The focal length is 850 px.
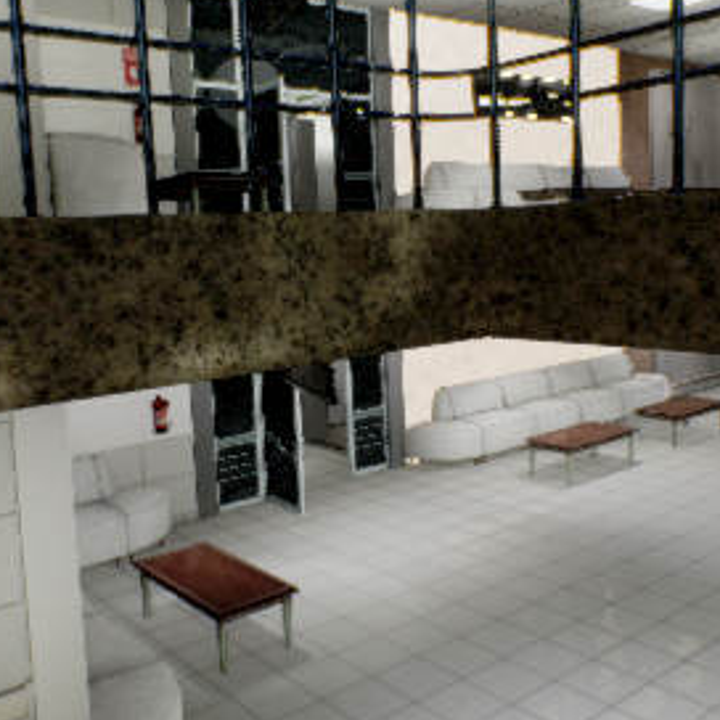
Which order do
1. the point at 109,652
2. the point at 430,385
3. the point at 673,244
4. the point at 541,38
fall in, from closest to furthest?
the point at 673,244, the point at 109,652, the point at 430,385, the point at 541,38

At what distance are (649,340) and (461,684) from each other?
565 centimetres

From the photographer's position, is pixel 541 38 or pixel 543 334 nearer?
pixel 543 334

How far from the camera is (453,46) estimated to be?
1316 cm

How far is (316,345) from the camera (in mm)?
1682

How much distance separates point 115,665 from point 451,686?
2556mm

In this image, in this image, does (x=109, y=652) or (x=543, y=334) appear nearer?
(x=543, y=334)

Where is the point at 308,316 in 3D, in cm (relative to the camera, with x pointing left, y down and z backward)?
(10, -9, -166)

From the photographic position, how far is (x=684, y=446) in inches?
539

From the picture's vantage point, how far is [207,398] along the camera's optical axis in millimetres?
10857

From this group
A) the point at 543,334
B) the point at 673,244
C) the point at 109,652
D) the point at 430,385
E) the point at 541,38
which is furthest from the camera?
the point at 541,38

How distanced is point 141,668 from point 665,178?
14656mm

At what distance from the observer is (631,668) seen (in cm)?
689

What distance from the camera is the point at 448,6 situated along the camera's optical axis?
12.2m

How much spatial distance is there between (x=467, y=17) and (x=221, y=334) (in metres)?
12.6

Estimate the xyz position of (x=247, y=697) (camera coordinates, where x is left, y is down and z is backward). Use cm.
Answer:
(88, 258, -662)

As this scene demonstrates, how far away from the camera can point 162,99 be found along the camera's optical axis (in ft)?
5.57

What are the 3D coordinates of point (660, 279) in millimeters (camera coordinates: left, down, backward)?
(-574, -161, -1649)

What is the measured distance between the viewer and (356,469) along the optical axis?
1265cm

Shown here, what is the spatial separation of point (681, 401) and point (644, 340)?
13711 mm

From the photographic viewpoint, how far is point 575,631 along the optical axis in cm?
755

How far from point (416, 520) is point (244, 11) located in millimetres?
9249
